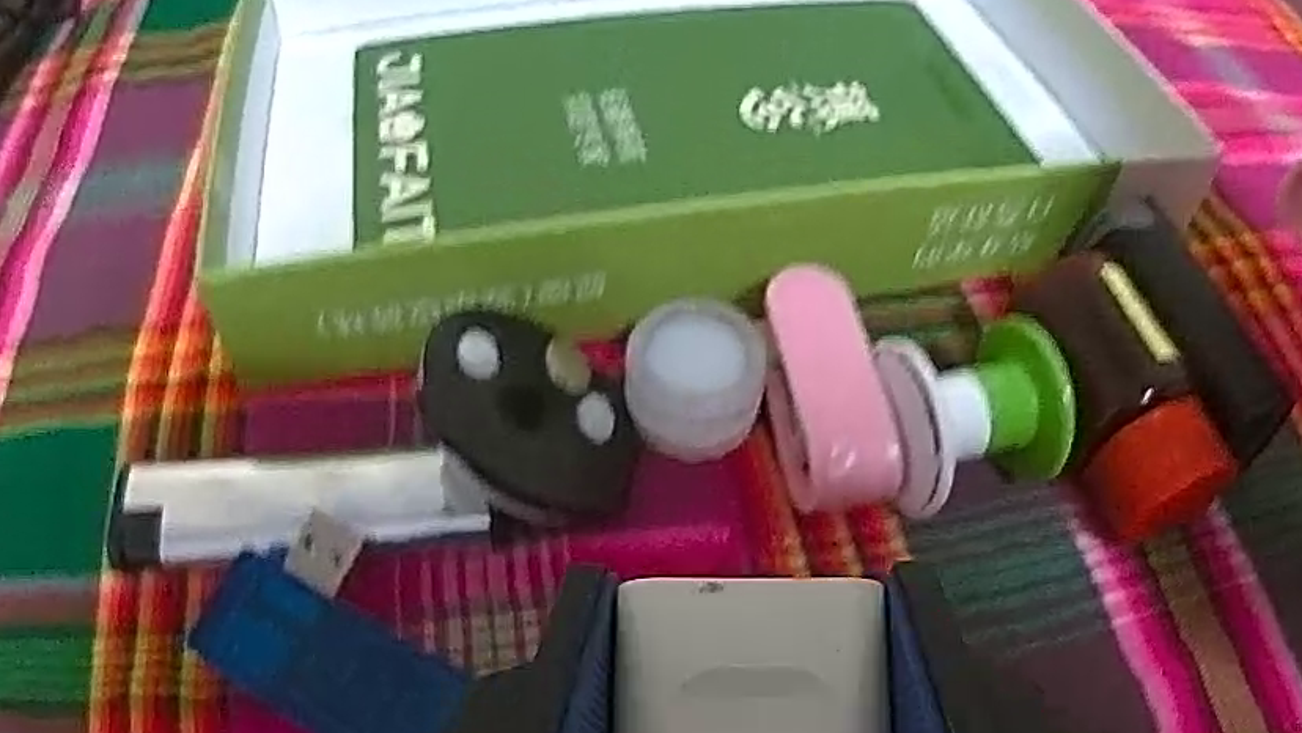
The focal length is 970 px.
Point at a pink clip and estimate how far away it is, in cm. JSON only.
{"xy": [834, 425], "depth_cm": 17.3}
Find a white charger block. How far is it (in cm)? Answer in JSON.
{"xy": [746, 688], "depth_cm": 10.2}
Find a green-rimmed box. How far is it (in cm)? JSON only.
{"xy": [563, 112], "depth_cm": 25.6}
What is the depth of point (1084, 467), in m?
0.19
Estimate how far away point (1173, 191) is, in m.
0.23
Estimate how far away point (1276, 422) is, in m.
0.18
